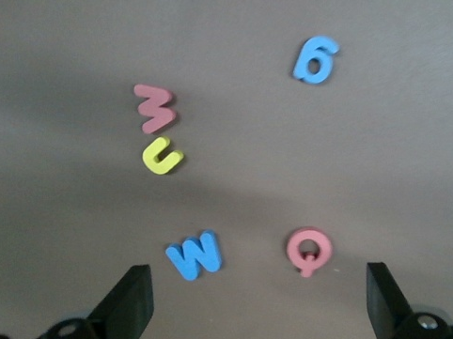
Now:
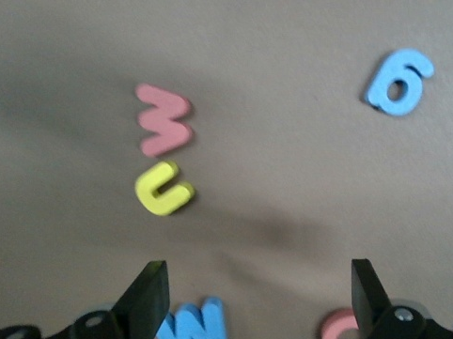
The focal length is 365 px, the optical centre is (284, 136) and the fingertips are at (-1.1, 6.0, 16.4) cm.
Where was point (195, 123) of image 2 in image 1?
[178, 107]
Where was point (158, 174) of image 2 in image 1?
[157, 146]
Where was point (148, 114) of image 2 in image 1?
[145, 105]
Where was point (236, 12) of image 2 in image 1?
[194, 26]
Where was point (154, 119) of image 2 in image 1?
[149, 108]
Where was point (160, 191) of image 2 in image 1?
[159, 158]
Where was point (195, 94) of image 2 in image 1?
[175, 87]
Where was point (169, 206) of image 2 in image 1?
[167, 167]
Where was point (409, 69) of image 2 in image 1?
[321, 51]
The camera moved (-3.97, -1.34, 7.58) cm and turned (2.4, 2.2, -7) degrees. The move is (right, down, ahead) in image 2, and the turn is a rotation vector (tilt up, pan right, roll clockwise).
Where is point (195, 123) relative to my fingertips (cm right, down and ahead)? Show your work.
In image 1: (178, 107)
Lens distortion: small
Corrected for the turn = (178, 107) rotated by (-2.4, -2.2, 7) degrees = (166, 108)
Shift in x = 166 - 195 = -29 px
Pixels from centre = 166 - 284 = -118 px
Depth = (focal length * move right - pixels from centre * move ahead) / shift = (365 * (-3.97) - (-118) * 7.58) / (-29) = (-1449.05 - (-894.44)) / (-29) = -554.61 / (-29) = 19.1 cm
Right of the camera = (x - centre x) * depth / focal length = (195 - 284) * 19.1 / 365 = -4.7 cm
Down from the camera = (y - centre y) * depth / focal length = (123 - 136) * 19.1 / 365 = -0.7 cm
Offset = (right, down, depth) - fingertips = (-4.7, -0.7, 19.1) - (-1.1, 6.0, 16.4) = (-3.6, -6.7, 2.7) cm
Between the fingers? no
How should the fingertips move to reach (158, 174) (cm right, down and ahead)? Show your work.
In image 1: (157, 146)
Lens distortion: small
Corrected for the turn = (157, 146) rotated by (-2.4, -2.2, 7) degrees = (140, 145)
Shift in y = 145 - 174 = -29 px
Pixels from centre = 145 - 136 = 9 px
Depth = (focal length * move down - pixels from centre * move ahead) / shift = (365 * (-1.34) - 9 * 7.58) / (-29) = (-489.1 - 68.22) / (-29) = -557.32 / (-29) = 19.2 cm
Right of the camera = (x - centre x) * depth / focal length = (158 - 284) * 19.2 / 365 = -6.6 cm
Down from the camera = (y - centre y) * depth / focal length = (174 - 136) * 19.2 / 365 = 2.0 cm
Offset = (right, down, depth) - fingertips = (-6.6, 2.0, 19.2) - (-1.1, 6.0, 16.4) = (-5.5, -4.0, 2.8) cm
Between the fingers? no
